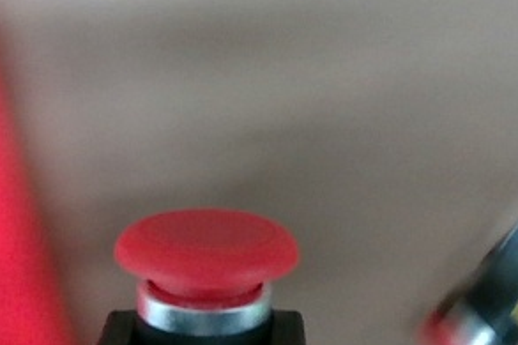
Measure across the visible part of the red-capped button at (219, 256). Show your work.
True size: about 4.1 cm
Endpoints: (115, 256), (297, 256)
Size in the image = 297 - 115 = 182 px
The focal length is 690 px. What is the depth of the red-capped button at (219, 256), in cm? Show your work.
Distance from the camera = focal length * true size / size in the image = 690 * 4.1 / 182 = 15.5 cm
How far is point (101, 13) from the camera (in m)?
0.263
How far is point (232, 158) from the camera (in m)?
0.281
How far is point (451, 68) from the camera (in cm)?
27.8
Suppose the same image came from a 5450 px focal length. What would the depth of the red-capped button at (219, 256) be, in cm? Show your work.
Distance from the camera = focal length * true size / size in the image = 5450 * 4.1 / 182 = 122.8 cm
